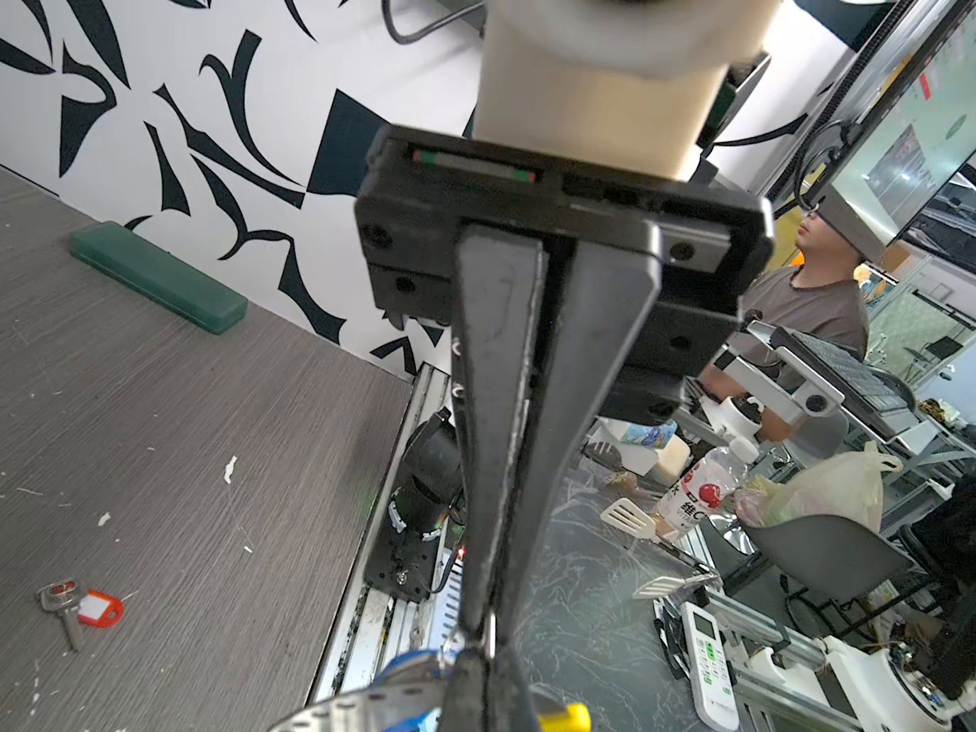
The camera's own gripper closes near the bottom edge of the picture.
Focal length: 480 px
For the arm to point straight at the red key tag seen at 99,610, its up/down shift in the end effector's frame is 19.8 centimetres down.
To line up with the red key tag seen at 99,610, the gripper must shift left.
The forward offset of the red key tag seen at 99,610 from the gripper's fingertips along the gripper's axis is 19.5 centimetres.
